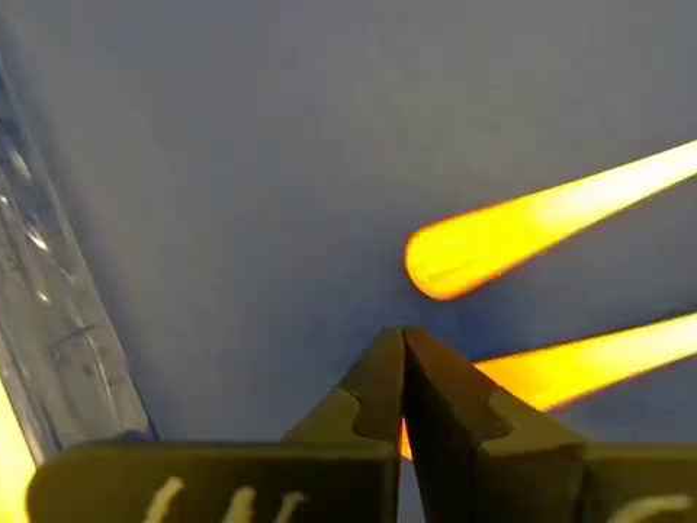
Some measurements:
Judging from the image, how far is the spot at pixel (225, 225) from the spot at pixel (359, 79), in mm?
approximately 51 millimeters
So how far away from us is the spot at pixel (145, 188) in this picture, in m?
approximately 0.128 meters
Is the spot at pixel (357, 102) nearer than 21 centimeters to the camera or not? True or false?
true
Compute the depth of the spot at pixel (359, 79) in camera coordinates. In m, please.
approximately 0.118 meters
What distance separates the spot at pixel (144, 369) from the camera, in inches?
approximately 5.1 inches
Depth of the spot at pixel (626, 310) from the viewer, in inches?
approximately 4.4 inches
